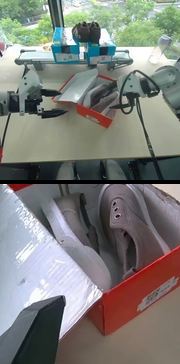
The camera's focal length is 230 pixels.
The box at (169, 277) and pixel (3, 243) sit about 17.8 cm from each other.
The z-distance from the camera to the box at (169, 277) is 23.4 cm.
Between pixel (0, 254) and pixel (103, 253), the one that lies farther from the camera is pixel (103, 253).
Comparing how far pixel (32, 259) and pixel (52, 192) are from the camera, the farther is pixel (52, 192).
